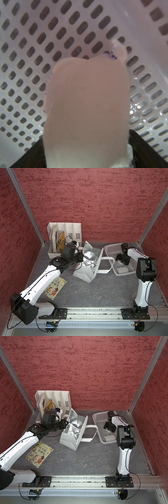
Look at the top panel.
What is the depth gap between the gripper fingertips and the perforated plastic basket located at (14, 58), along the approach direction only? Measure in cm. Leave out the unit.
2.9
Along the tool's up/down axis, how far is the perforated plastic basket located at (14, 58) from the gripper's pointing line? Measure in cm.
up 6.6
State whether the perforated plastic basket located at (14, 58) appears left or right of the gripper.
left
